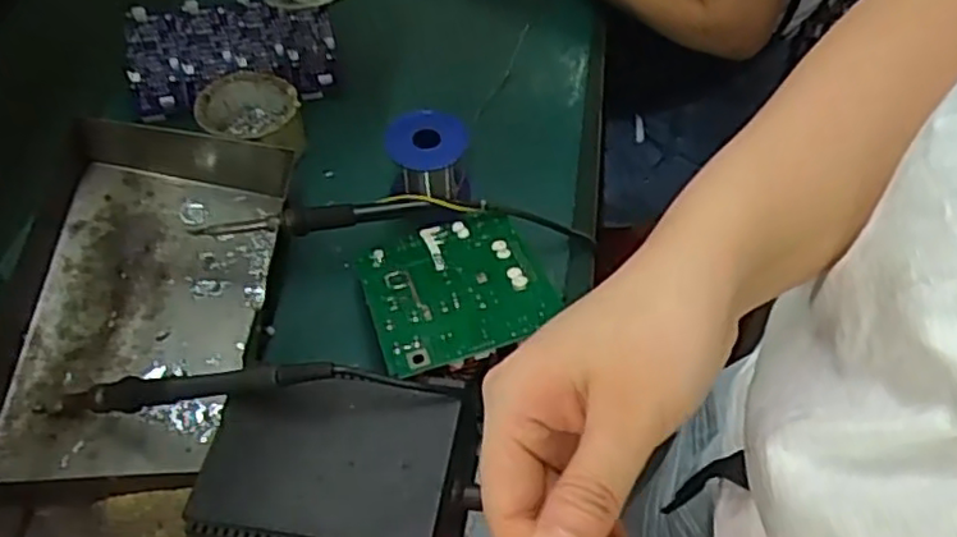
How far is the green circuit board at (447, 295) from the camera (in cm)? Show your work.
Edge pixels: (379, 348), (559, 293)
True size parallel to the image plane: about 13.2 cm
Size in the image = sqrt((559 - 379)^2 + (348 - 293)^2) = 188 px
Focal length: about 800 px
Depth = focal length * true size / size in the image = 800 * 13.2 / 188 = 56.2 cm
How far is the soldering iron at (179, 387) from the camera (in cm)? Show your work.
Edge pixels: (62, 399), (334, 376)
True size parallel to the image plane: about 16.8 cm
Size in the image = sqrt((334 - 62)^2 + (399 - 376)^2) = 273 px
Depth = focal length * true size / size in the image = 800 * 16.8 / 273 = 49.2 cm
